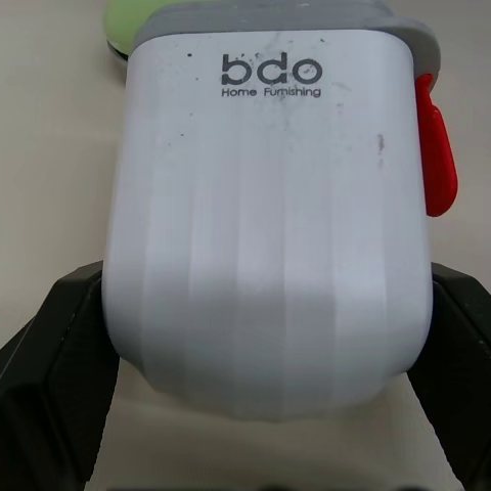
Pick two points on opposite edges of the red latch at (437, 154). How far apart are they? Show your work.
Real size ≈ 3.0 cm
Opposite edges: (430, 75), (443, 211)
Size in pixels = √((443 - 430)² + (211 - 75)²) = 137 px
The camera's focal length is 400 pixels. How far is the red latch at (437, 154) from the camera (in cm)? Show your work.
Depth = focal length · real size / size in pixels = 400 · 3.0 / 137 = 8.8 cm
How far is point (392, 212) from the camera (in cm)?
6.8
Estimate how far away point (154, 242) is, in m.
0.069
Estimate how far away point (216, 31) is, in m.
0.080
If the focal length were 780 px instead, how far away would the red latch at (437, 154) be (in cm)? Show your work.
Depth = focal length · real size / size in pixels = 780 · 3.0 / 137 = 17.1 cm
